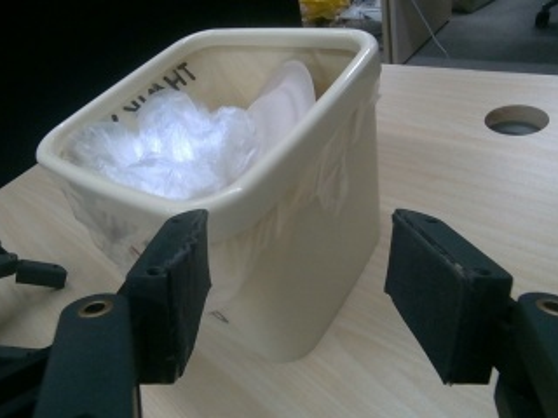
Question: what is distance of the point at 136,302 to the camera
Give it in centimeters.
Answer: 6.8 centimeters

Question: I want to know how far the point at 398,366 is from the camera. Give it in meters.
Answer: 0.224 meters

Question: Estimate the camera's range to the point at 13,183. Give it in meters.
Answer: 0.522 meters

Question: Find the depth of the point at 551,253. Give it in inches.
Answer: 9.9 inches

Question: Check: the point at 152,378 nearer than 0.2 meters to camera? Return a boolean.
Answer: true

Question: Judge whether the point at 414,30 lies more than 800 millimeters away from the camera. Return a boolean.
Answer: true

